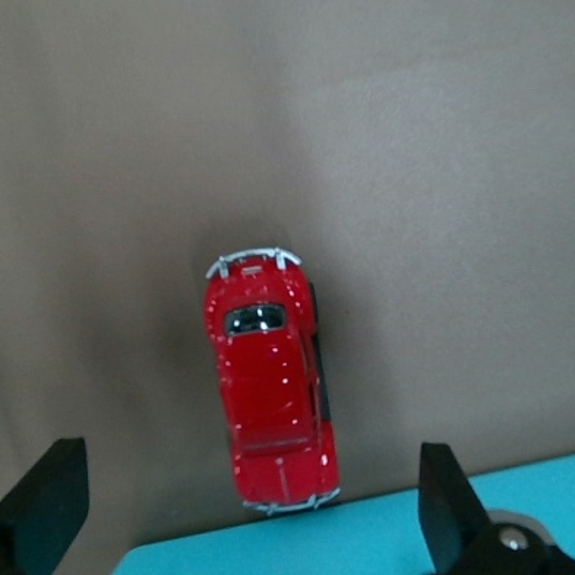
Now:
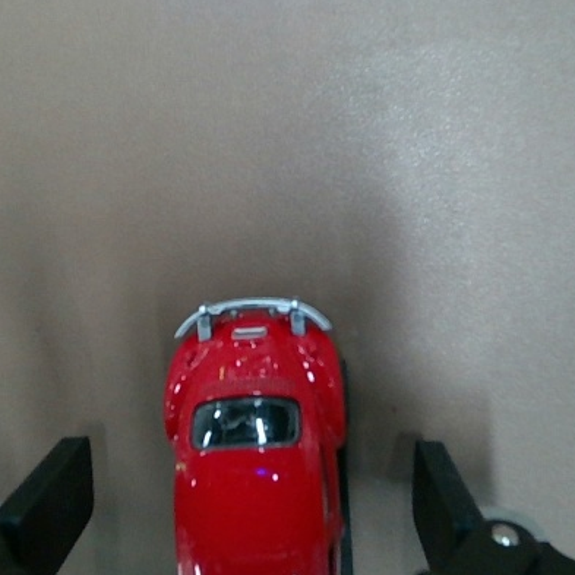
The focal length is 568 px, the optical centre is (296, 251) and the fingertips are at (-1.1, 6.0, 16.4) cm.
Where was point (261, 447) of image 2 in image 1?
[264, 331]
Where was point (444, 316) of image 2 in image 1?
[371, 250]
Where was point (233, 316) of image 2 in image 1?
[240, 262]
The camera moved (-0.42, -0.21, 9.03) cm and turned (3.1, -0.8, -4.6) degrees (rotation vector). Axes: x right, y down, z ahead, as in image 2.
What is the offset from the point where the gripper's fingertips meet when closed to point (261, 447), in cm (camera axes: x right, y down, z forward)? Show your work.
Same point in image 1: (264, 331)
Lens distortion: small
With the camera's turn undone = (264, 331) rotated by (-3.1, 0.8, 4.6) degrees = (264, 360)
Parallax in y = 360 - 447 = -87 px
Pixels from centre = 360 - 251 = 109 px
Depth = (focal length * move down - pixels from centre * move ahead) / parallax = (568 * (-0.21) - 109 * 9.03) / (-87) = (-119.28 - 984.27) / (-87) = -1103.55 / (-87) = 12.7 cm
Right of the camera = (x - centre x) * depth / focal length = (261 - 296) * 12.7 / 568 = -0.8 cm
Down from the camera = (y - centre y) * depth / focal length = (447 - 251) * 12.7 / 568 = 4.4 cm
Offset = (right, down, depth) - fingertips = (-0.8, 4.4, 12.7) - (-1.1, 6.0, 16.4) = (0.3, -1.6, -3.7) cm
Between the fingers? no
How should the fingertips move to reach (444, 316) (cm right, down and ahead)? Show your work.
Same point in image 1: (371, 250)
Lens distortion: small
With the camera's turn undone = (371, 250) rotated by (-3.1, 0.8, 4.6) degrees = (378, 287)
Parallax in x = 378 - 444 = -66 px
Pixels from centre = 378 - 296 = 82 px
Depth = (focal length * move right - pixels from centre * move ahead) / parallax = (568 * (-0.42) - 82 * 9.03) / (-66) = (-238.56 - 740.46) / (-66) = -979.02 / (-66) = 14.8 cm
Right of the camera = (x - centre x) * depth / focal length = (444 - 296) * 14.8 / 568 = 3.9 cm
Down from the camera = (y - centre y) * depth / focal length = (316 - 251) * 14.8 / 568 = 1.7 cm
Offset = (right, down, depth) - fingertips = (3.9, 1.7, 14.8) - (-1.1, 6.0, 16.4) = (5.0, -4.3, -1.6) cm
Between the fingers? no
